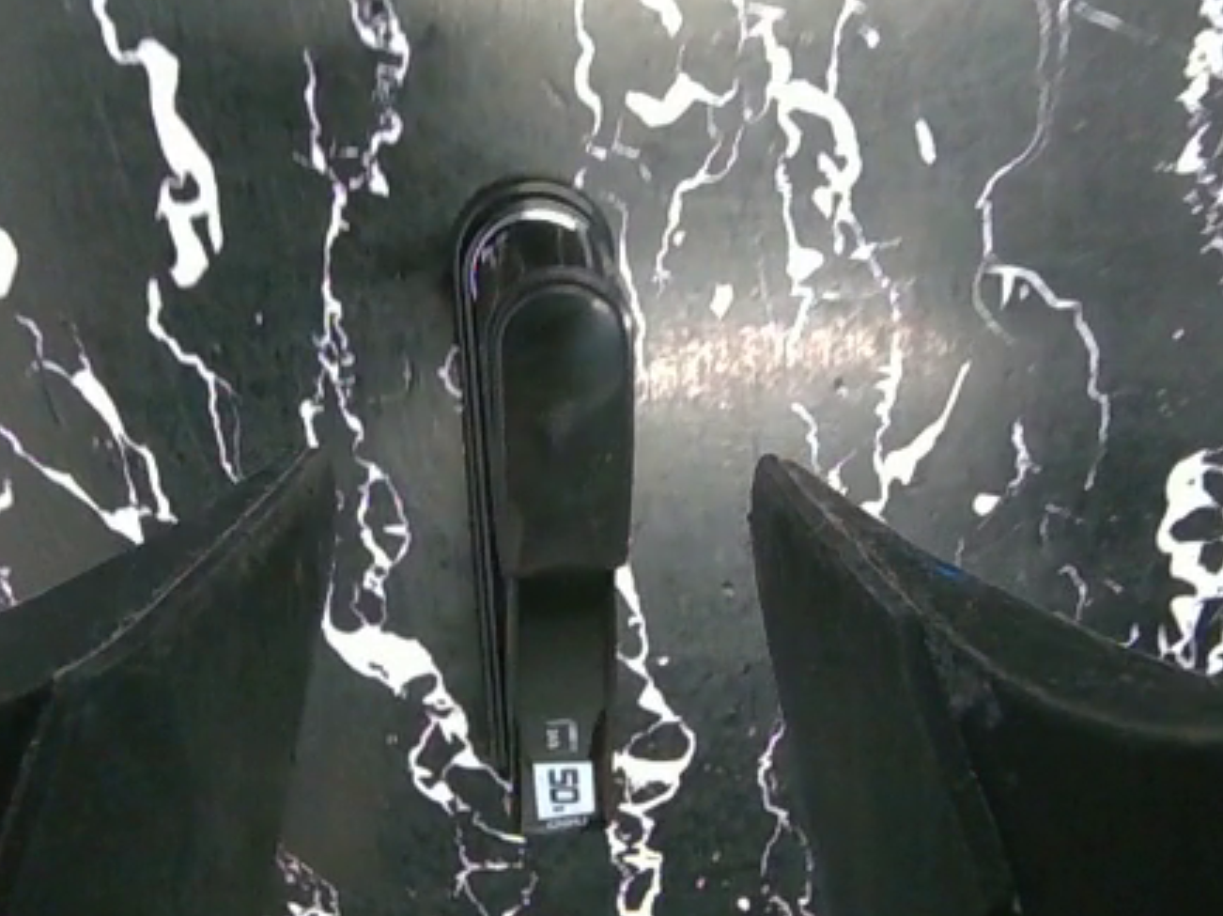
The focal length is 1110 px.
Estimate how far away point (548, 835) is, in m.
0.30
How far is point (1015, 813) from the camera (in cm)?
6.7
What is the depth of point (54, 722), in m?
0.07
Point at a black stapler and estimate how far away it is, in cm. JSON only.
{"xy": [539, 302], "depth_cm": 19.3}
